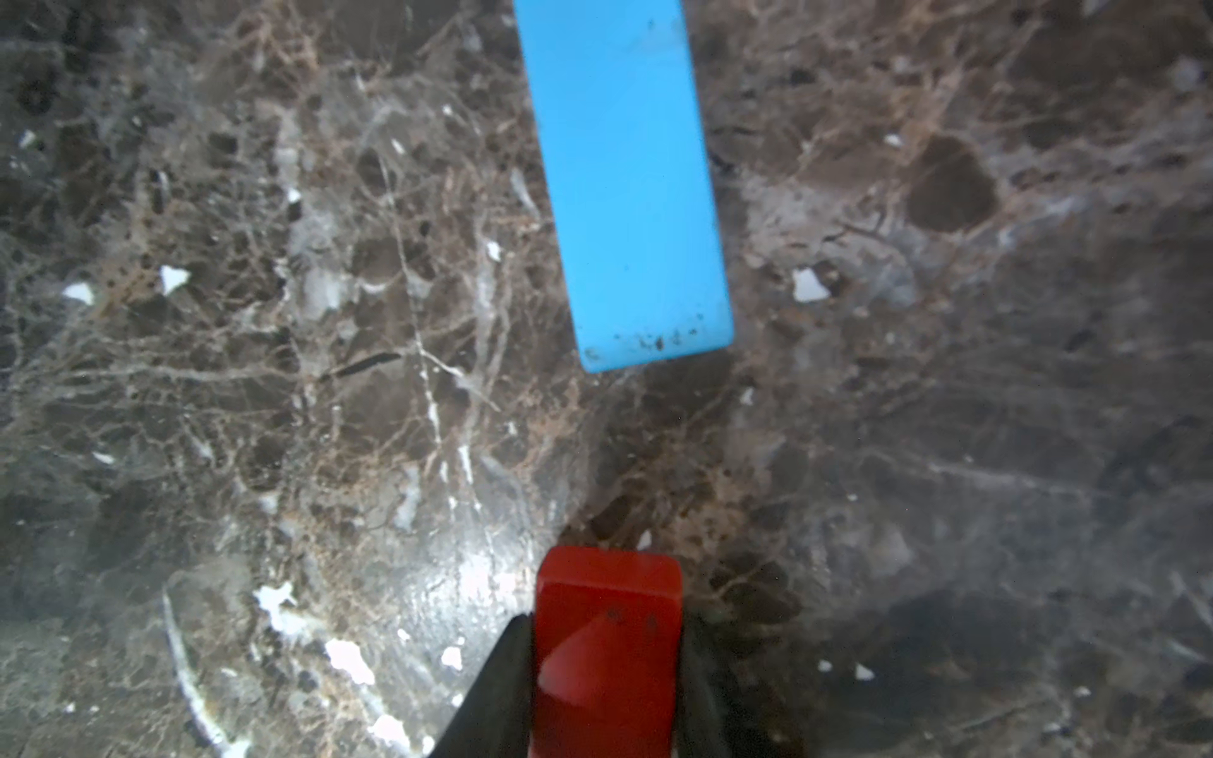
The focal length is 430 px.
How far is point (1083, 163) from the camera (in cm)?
7.9
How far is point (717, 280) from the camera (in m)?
0.075
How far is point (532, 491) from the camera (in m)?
0.099
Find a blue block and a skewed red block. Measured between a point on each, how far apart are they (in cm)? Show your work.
Blue block: at (604, 51), depth ≈ 7.3 cm
Skewed red block: at (608, 595), depth ≈ 8.4 cm
Gap across the image ≈ 9.2 cm
Depth gap = 8.4 - 7.3 = 1.1 cm
Straight-line distance = √(gap across the image² + depth gap²) = √(9.2² + 1.1²) = 9.3 cm
